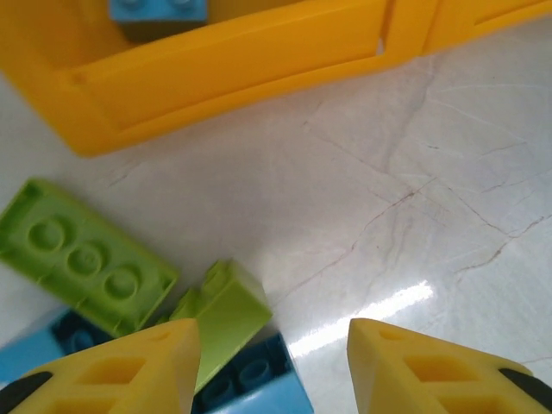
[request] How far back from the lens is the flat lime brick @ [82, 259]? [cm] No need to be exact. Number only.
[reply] 13
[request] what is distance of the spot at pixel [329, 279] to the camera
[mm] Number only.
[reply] 151
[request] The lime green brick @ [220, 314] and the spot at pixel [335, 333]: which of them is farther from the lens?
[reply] spot at pixel [335, 333]
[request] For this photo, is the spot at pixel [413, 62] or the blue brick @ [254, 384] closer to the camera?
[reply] blue brick @ [254, 384]
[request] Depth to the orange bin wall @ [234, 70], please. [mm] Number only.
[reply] 100
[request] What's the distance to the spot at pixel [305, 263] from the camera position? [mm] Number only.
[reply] 149
